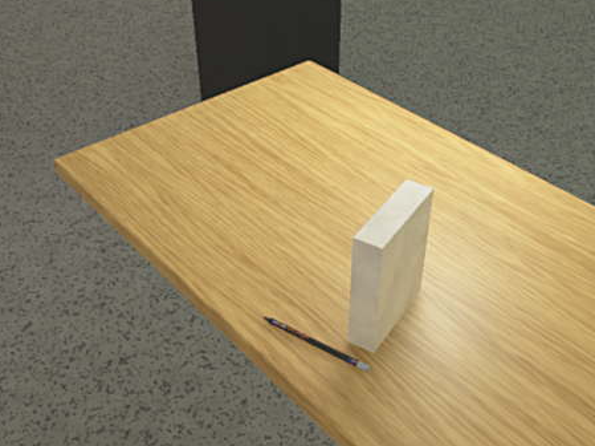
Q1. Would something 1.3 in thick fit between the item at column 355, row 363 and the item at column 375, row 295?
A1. Nope

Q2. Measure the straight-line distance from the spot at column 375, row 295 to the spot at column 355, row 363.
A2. 3.5 in

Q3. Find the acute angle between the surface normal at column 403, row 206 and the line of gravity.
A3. 0 degrees

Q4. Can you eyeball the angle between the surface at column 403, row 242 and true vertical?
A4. 0 degrees

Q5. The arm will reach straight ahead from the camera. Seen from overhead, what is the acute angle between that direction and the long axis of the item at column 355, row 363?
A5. 56 degrees

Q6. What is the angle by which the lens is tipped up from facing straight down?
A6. 52 degrees

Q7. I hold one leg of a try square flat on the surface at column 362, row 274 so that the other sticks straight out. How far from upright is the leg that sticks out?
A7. 90 degrees

